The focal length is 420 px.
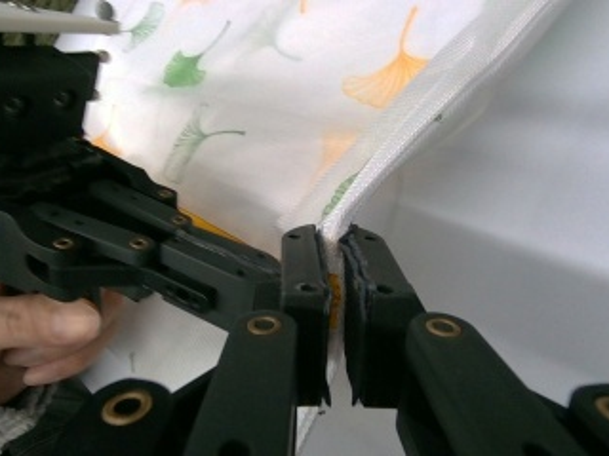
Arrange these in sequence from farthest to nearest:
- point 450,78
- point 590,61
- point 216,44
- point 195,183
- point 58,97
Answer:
point 216,44 → point 195,183 → point 58,97 → point 590,61 → point 450,78

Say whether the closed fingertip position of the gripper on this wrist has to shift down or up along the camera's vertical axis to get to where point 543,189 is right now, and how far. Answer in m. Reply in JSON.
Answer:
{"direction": "up", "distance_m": 0.019}

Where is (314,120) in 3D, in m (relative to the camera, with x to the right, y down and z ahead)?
(0.005, -0.052, 0.202)

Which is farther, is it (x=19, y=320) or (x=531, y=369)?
(x=19, y=320)

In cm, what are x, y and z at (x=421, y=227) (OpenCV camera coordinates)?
(4.3, 0.0, 15.5)

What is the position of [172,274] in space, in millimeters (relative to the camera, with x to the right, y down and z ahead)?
(-48, 17, 148)

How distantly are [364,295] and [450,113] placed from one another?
54 mm

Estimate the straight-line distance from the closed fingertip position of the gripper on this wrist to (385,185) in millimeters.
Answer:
68

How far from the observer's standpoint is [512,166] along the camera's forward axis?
0.146 meters

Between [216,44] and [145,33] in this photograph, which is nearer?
[216,44]

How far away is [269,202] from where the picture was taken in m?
0.199

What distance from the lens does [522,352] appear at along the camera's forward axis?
0.412ft

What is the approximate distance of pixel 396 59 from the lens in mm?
188

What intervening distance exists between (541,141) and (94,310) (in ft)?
0.599

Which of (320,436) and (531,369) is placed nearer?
(531,369)

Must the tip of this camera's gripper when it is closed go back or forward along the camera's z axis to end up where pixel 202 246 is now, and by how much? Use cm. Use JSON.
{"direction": "forward", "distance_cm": 3.9}

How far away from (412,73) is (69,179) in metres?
0.152

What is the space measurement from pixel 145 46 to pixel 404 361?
340mm

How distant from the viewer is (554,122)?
14.3 centimetres

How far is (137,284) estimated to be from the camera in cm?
15.0

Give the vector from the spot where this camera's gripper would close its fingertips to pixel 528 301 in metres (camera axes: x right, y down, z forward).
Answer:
(0.064, 0.016, 0.017)

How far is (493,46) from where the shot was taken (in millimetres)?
101

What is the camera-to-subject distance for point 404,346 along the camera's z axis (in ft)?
0.225

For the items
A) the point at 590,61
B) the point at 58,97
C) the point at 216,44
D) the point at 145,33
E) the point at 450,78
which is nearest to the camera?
the point at 450,78

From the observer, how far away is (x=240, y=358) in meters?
0.061

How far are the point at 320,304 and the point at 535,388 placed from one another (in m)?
0.084
